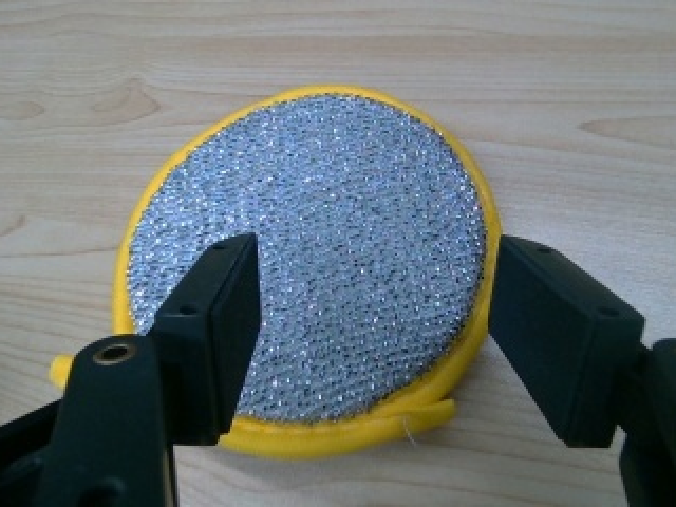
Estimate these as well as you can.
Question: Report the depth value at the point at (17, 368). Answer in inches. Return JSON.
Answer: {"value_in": 6.8}

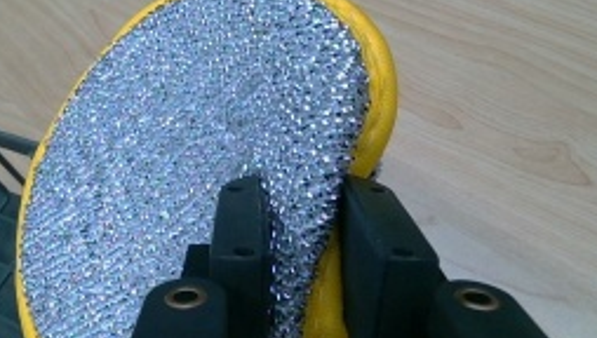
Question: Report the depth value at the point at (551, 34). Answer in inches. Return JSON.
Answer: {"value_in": 12.6}

